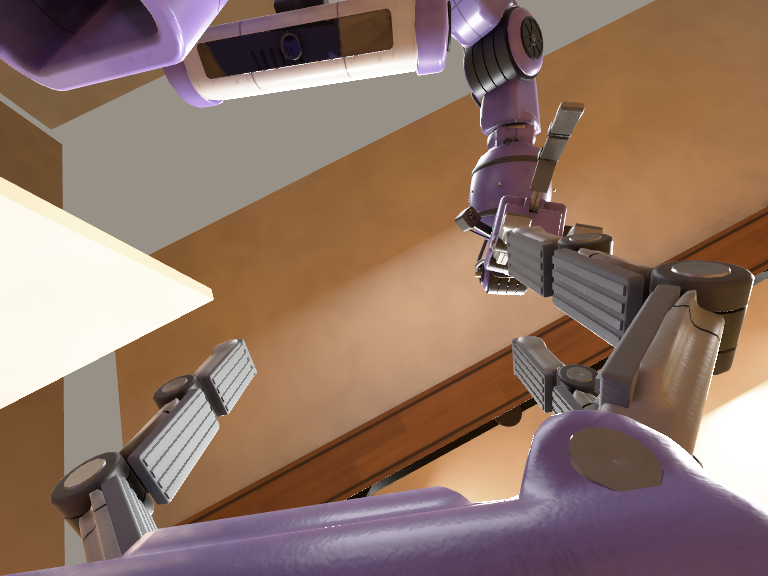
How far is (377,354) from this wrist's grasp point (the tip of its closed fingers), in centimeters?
186.0

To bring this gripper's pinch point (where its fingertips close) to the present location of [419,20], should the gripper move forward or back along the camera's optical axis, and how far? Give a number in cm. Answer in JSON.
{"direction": "forward", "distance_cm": 15.6}

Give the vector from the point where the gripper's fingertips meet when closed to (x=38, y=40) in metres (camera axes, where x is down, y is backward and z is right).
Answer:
(-0.210, -0.082, -0.260)

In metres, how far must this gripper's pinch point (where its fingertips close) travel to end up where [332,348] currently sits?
1.948

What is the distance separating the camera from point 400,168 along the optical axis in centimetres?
250.9

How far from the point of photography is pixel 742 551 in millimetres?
21

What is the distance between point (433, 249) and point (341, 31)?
1910mm

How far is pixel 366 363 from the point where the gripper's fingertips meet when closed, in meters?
1.867

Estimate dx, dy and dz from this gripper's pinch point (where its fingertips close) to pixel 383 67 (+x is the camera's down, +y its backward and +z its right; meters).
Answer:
(-0.267, -0.186, 0.003)

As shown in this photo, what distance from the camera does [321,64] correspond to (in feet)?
1.084

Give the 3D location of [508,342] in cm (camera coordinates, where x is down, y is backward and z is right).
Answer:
(33.9, -185.6, 77.5)

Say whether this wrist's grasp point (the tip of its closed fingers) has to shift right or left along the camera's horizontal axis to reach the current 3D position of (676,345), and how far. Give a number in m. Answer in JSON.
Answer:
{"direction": "right", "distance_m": 0.049}

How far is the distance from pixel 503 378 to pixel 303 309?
1393 mm

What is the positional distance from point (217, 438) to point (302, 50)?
2.243m

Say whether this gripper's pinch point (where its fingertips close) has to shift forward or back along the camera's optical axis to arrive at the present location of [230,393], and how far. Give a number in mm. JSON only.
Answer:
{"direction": "back", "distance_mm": 18}

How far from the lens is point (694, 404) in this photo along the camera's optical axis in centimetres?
4.1

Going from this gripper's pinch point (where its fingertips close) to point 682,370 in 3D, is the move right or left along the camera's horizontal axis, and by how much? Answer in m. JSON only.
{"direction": "right", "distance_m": 0.049}

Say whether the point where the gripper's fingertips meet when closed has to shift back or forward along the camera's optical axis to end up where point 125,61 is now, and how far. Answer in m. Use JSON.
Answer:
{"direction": "forward", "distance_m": 0.047}

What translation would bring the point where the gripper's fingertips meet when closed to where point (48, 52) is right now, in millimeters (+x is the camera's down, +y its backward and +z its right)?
(-203, -84, -255)

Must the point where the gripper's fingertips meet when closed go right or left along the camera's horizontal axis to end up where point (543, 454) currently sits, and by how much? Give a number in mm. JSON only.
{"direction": "right", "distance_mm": 21}
